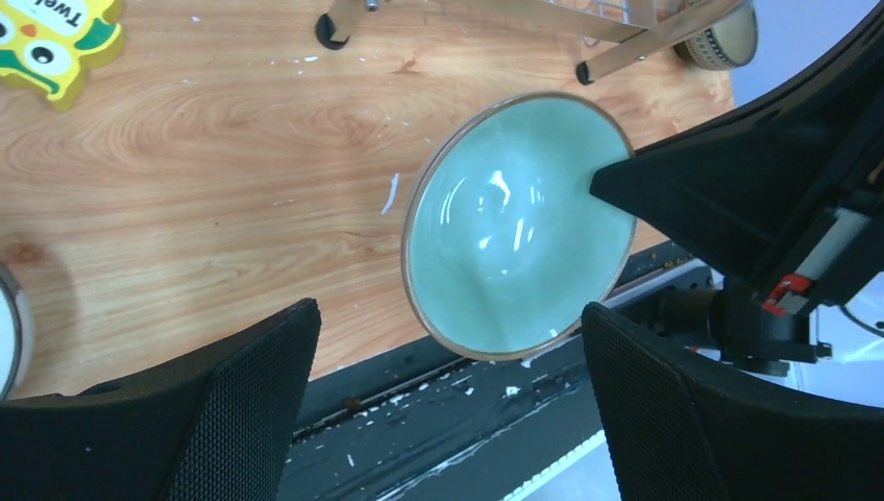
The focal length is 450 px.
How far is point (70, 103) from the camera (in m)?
0.234
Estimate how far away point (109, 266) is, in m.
0.242
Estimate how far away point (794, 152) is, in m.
0.150
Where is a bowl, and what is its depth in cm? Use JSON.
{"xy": [517, 244], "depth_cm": 22.4}
